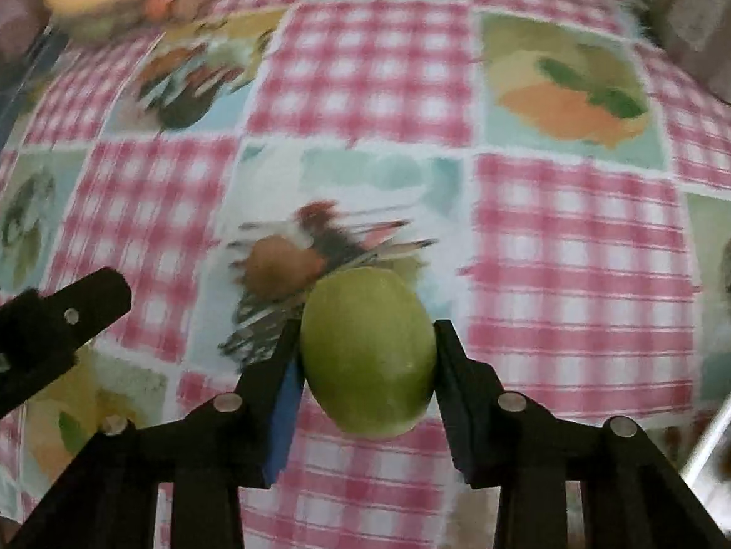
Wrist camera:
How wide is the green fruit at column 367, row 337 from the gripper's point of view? 0.036m
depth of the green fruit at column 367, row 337 0.093m
